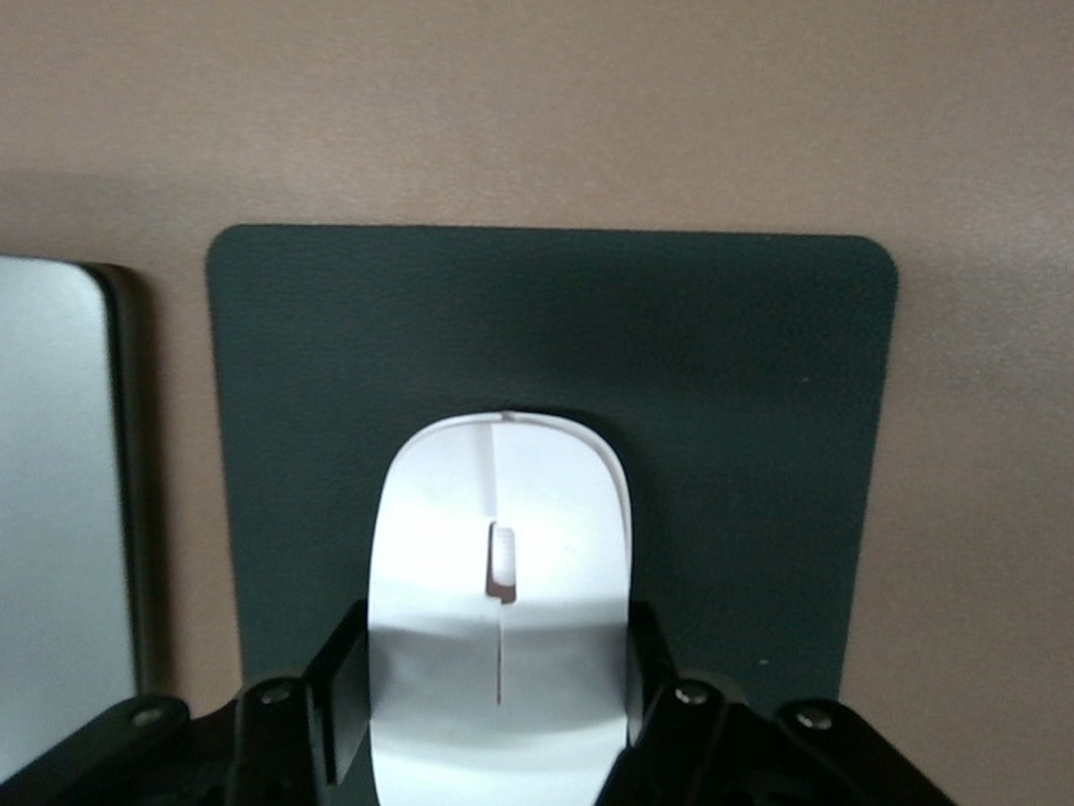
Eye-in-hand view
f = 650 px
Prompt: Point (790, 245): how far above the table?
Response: 0 mm

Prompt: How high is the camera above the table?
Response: 155 mm

